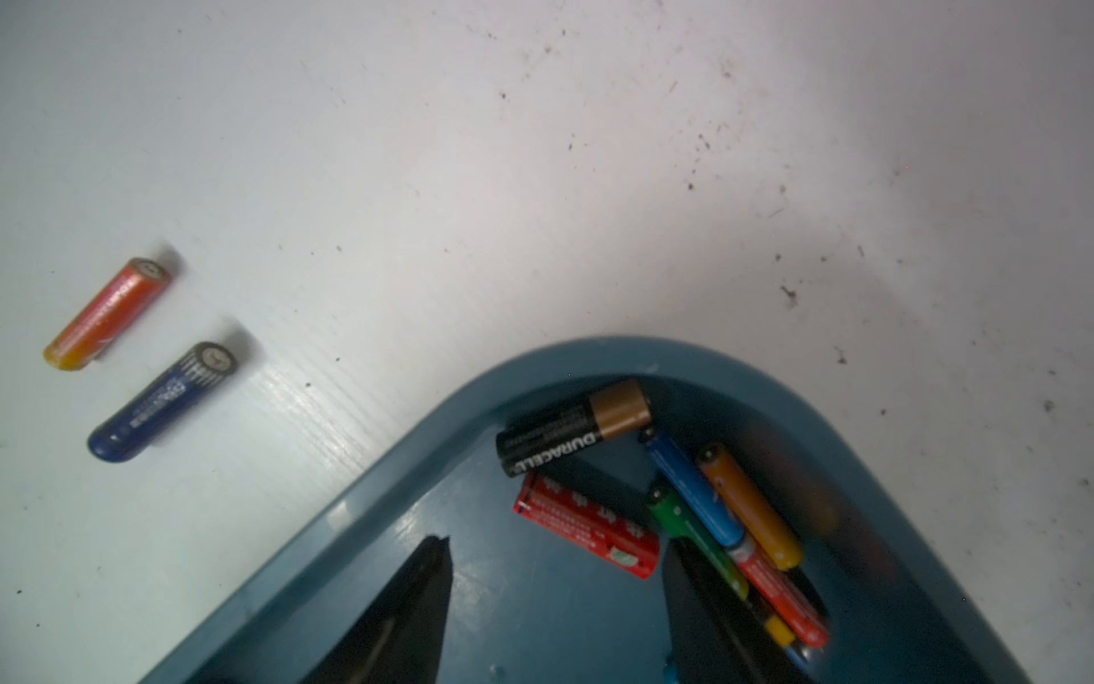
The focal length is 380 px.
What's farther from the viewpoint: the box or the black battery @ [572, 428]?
Of the box and the black battery @ [572, 428], the one with the larger depth is the black battery.
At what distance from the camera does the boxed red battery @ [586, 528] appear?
The estimated depth of the boxed red battery @ [586, 528] from the camera is 12.1cm.
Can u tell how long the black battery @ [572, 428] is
The real-world length of the black battery @ [572, 428] comes to approximately 4.9cm.
